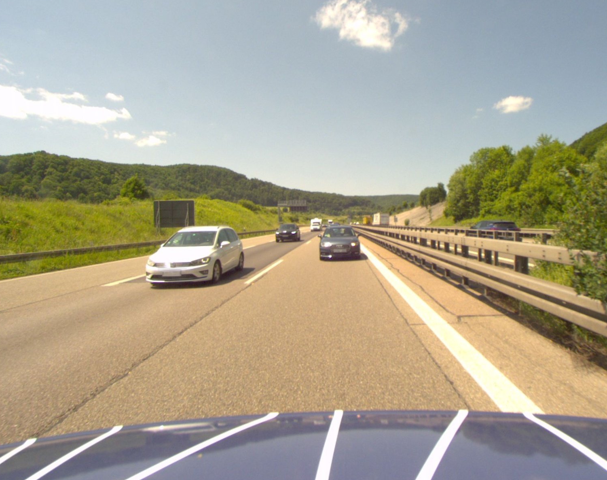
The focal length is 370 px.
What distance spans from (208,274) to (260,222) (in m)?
67.5

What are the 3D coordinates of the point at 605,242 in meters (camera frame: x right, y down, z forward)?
(3.07, 0.02, 3.44)

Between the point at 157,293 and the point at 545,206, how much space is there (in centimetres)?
4321

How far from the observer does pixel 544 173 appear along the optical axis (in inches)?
1612

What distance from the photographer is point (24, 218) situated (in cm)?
2186

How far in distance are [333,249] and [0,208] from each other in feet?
63.6

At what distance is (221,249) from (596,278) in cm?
905

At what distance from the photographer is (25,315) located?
320 inches

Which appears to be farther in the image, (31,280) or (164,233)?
(164,233)

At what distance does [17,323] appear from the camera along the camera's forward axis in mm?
7422

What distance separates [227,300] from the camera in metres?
8.52

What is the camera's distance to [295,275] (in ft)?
39.7

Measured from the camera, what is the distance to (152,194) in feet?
214

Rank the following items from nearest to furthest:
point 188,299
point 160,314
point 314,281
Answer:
point 160,314, point 188,299, point 314,281

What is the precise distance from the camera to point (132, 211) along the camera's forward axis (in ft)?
114

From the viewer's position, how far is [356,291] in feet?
28.4

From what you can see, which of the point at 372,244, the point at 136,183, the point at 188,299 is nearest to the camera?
the point at 188,299

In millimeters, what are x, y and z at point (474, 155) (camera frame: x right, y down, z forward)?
(29257, -14313, 59248)

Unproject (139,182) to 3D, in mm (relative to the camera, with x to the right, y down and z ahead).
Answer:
(-26667, -9579, 63904)

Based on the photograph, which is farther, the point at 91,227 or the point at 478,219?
the point at 478,219

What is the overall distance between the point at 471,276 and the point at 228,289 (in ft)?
20.4

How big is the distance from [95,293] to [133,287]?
3.08ft

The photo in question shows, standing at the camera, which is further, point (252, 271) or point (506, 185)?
point (506, 185)
